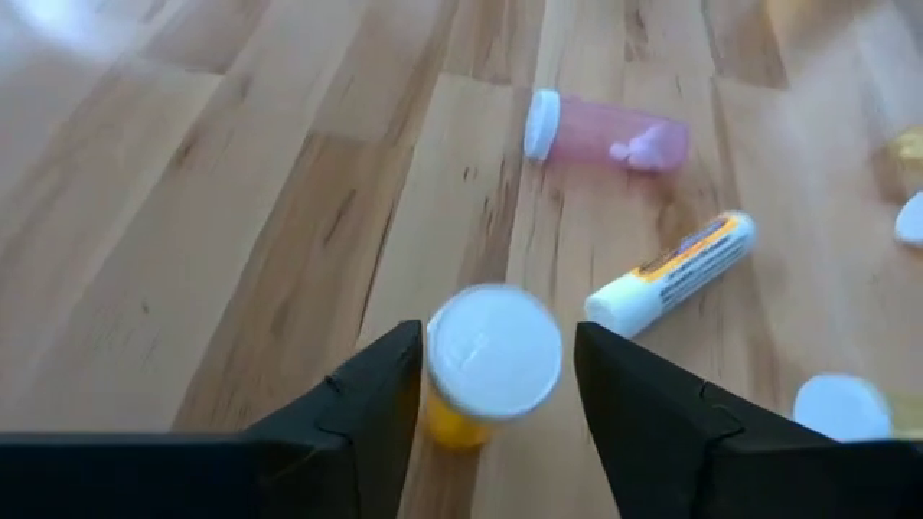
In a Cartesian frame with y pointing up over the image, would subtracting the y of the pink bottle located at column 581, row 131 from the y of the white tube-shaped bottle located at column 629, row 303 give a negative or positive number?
negative
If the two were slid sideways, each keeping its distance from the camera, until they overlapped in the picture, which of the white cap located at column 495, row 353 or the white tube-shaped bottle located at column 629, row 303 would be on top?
the white cap
